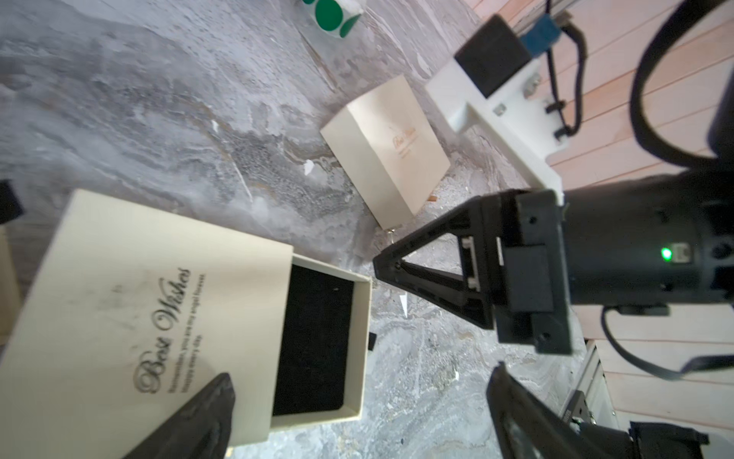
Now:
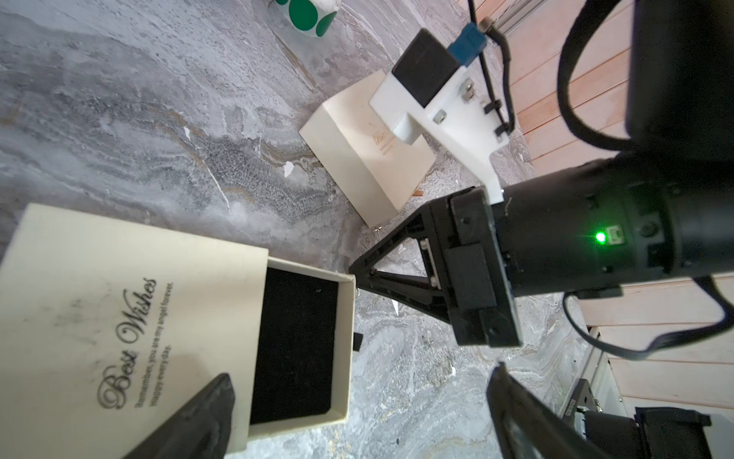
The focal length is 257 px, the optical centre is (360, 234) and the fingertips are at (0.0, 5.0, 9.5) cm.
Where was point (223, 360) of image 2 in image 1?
[249, 352]
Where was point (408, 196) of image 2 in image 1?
[423, 200]
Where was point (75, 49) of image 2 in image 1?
[113, 38]
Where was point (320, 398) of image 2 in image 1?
[334, 395]
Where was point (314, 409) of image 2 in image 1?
[329, 404]
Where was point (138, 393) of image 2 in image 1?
[171, 379]
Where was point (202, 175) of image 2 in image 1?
[228, 169]
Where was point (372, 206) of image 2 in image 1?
[388, 209]
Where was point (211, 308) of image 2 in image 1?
[240, 300]
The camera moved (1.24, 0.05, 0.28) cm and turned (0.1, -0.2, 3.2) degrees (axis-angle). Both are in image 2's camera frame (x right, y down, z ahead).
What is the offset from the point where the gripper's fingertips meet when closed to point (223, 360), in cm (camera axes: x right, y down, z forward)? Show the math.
In image 1: (249, 352)
Lens distortion: small
With the camera's turn undone = (249, 352) rotated by (-0.1, 0.2, -3.2) degrees = (257, 358)
Parallax in x = 257 − 223 = 34 px
Pixels from centre = 257 − 360 = -103 px
Depth = (focal length × move right − pixels from centre × move ahead) / parallax = (257 × 1.24 − (-103) × 0.28) / 34 = (318.68 − (-28.84)) / 34 = 347.52 / 34 = 10.2 cm
Right of the camera ≈ -5.4 cm
Down from the camera ≈ 4.7 cm
From the fingertips = (right, down, depth) − fingertips = (-5.4, 4.7, 10.2) − (0.0, 5.0, 9.5) = (-5.4, -0.3, 0.7) cm
Between the fingers? no
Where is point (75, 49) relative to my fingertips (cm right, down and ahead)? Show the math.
In image 1: (113, 38)
Lens distortion: small
With the camera's turn undone = (113, 38) rotated by (-0.1, 0.2, -3.2) degrees = (105, 53)
Parallax in x = 105 − 75 = 30 px
Pixels from centre = 105 − 360 = -255 px
Depth = (focal length × move right − pixels from centre × move ahead) / parallax = (257 × 1.24 − (-255) × 0.28) / 30 = (318.68 − (-71.4)) / 30 = 390.08 / 30 = 13.0 cm
Right of the camera ≈ -14.4 cm
Down from the camera ≈ -8.8 cm
From the fingertips = (right, down, depth) − fingertips = (-14.4, -8.8, 13.0) − (0.0, 5.0, 9.5) = (-14.4, -13.8, 3.5) cm
Between the fingers? no
